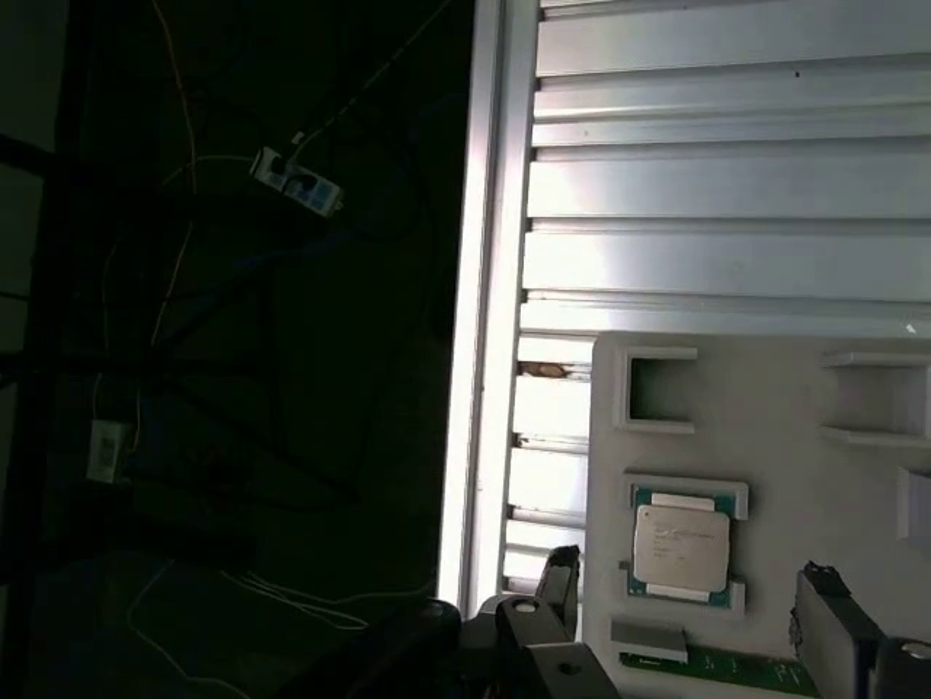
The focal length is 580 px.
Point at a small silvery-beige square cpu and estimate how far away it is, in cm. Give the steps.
Location: (680, 545)
Edges: (634, 544), (727, 553)
Size in pixels = √((727 − 634)² + (553 − 544)²) = 93 px
Real size ≈ 4.2 cm
Distance = focal length × real size ÷ size in pixels = 580 × 4.2 ÷ 93 = 26.2 cm
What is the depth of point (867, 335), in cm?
27.0
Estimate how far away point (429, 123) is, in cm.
111.1
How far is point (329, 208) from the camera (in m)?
1.158
